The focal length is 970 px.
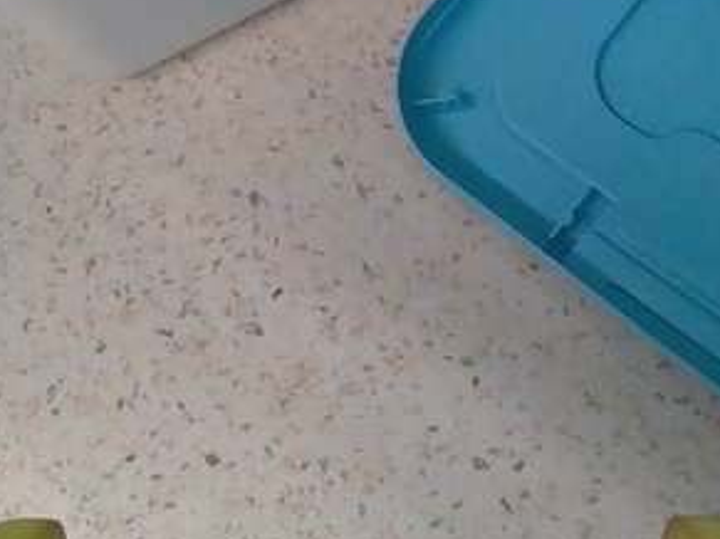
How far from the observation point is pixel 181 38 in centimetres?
28.3

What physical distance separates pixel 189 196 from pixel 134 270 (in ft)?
0.09

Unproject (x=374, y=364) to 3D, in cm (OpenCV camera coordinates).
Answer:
(0.4, 2.5, 26.4)

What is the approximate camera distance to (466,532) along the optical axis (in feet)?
0.82

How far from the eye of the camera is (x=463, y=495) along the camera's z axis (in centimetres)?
25.2

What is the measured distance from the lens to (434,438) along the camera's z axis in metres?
0.26

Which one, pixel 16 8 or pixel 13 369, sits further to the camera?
pixel 13 369

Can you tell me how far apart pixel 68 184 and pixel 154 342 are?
2.27 inches

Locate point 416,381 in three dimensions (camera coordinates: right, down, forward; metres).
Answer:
(0.015, 0.030, 0.261)

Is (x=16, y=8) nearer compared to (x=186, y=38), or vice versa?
(x=16, y=8)

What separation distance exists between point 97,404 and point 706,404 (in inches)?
6.40

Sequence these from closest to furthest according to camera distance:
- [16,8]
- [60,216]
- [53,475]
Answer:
[16,8]
[53,475]
[60,216]

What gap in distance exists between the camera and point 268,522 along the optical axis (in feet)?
0.84

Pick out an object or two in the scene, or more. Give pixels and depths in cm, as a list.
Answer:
- desk (171, 421): 26.7 cm

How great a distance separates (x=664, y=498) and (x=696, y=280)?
2.20 inches

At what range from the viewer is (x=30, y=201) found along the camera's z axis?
0.953 ft

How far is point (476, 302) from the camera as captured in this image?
264mm

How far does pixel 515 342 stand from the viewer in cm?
26.0
